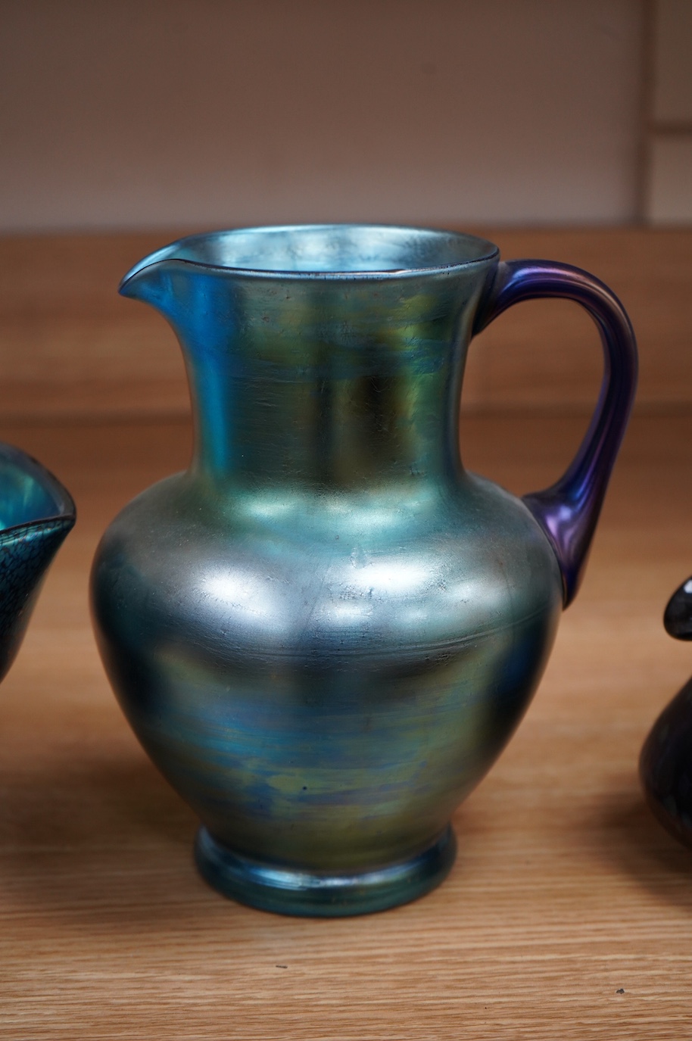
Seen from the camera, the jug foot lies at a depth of 22.9 in.
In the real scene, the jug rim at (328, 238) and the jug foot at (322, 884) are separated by 8.1 in, point to point.
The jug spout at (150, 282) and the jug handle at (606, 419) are 6.0 in apart.
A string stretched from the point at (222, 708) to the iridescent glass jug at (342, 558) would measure 2.2 in.
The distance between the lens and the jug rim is 24.1 in.
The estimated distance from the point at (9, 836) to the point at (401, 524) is 7.2 in.
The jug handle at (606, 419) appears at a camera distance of 23.7 in.
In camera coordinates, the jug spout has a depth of 21.8 in.
